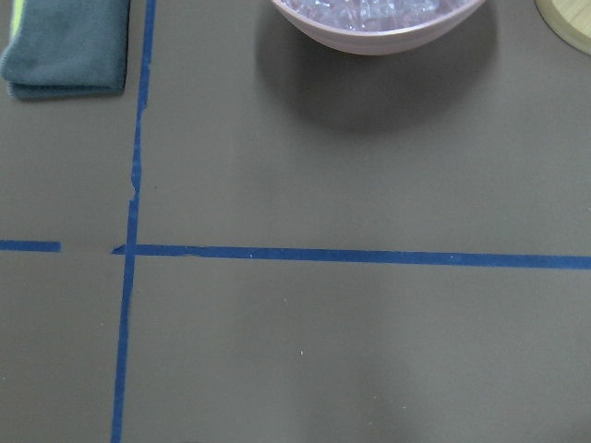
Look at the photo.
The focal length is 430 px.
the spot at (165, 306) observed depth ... 349mm
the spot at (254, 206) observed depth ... 346mm
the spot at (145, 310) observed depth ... 351mm
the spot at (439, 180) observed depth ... 327mm
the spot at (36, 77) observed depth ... 378mm
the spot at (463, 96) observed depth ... 330mm
